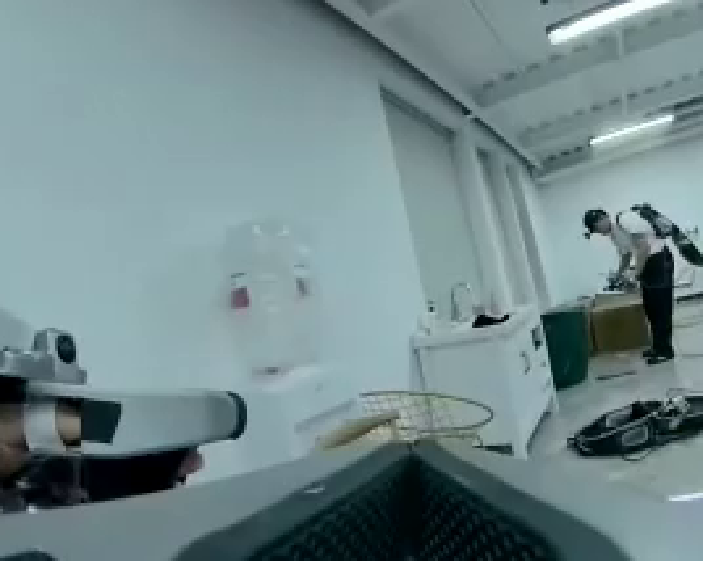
How far into the scene is point (x=633, y=405), counting from the camera? No need to be exact. Approximately 1.9 m
How distant is point (x=318, y=342) from point (x=350, y=229)? No need to be exact. Approximately 0.9 m
Please compare point (x=350, y=229) and point (x=318, y=342) and say which is nearer to the camera. Point (x=318, y=342)
Work out how far point (x=431, y=166) is from point (x=476, y=399). No need to be exact. Approximately 2.3 m
How distant is point (x=421, y=363) from point (x=557, y=9)? No need to be exact. Approximately 3.1 m
Point (x=476, y=399) vs point (x=431, y=166): is the first one nearer the camera? Yes
